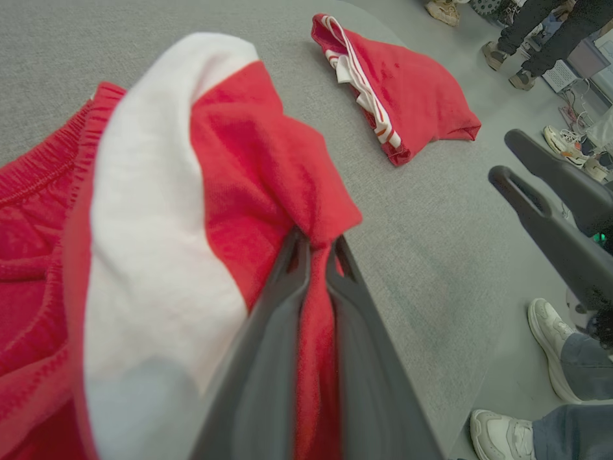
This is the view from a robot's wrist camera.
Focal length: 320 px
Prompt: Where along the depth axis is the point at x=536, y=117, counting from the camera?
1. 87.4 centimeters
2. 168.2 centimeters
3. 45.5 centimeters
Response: 2.

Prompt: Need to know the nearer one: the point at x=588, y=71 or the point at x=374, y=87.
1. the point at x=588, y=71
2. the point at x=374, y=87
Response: 2.

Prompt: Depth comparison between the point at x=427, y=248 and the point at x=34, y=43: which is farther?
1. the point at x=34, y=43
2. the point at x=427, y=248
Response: 2.

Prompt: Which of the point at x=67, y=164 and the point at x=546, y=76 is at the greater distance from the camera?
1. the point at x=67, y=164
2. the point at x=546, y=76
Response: 2.

